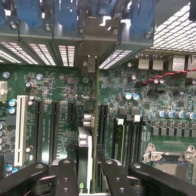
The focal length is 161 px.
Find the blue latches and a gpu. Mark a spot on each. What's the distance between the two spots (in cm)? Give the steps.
Blue latches: at (66, 14), depth ≈ 8.5 cm
Gpu: at (84, 141), depth ≈ 14.3 cm
Gap across the image ≈ 8.3 cm
Depth gap = 14.3 - 8.5 = 5.8 cm
Distance = √(gap across the image² + depth gap²) = √(8.3² + 5.8²) = 10.1 cm
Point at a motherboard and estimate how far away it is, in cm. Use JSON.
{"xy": [50, 87], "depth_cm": 20.5}
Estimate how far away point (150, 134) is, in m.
0.212
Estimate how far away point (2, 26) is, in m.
0.094
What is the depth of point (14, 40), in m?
0.103
